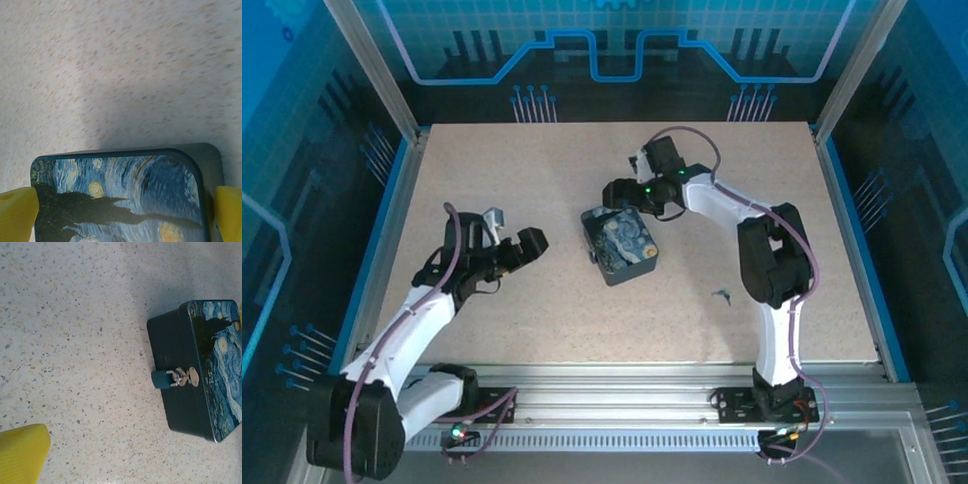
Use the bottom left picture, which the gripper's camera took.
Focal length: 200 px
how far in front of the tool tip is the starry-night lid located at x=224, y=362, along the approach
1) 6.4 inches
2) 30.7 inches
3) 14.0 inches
1
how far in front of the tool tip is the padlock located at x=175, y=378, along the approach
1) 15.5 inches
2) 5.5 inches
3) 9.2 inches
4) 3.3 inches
2
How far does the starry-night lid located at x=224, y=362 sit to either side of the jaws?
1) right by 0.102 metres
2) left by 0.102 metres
1
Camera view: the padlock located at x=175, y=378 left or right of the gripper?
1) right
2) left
1
